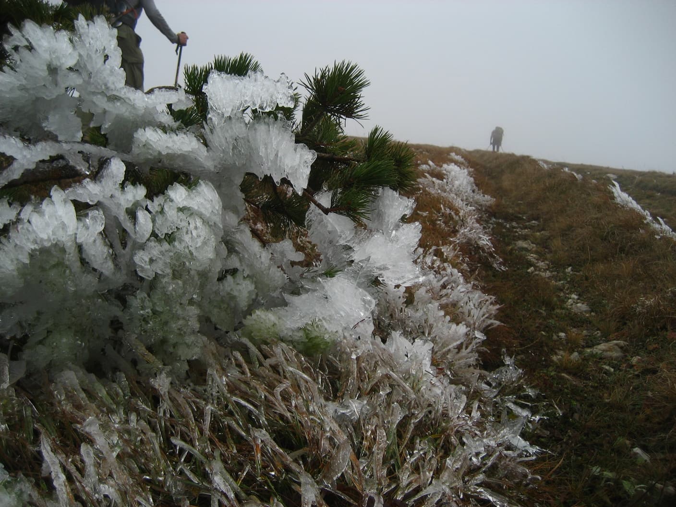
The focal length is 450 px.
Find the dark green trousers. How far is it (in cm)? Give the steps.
Position in the image: (131, 56)
Edge pixels: (125, 24), (138, 89)
Size in pixels = sqrt((138 - 125)**2 + (89 - 24)**2) = 66 px
True size ~ 50.0 cm
Distance = focal length * true size / size in pixels = 450 * 50.0 / 66 = 340.9 cm
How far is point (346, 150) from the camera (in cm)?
192.9
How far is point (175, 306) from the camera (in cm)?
153.2
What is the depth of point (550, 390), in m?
2.528
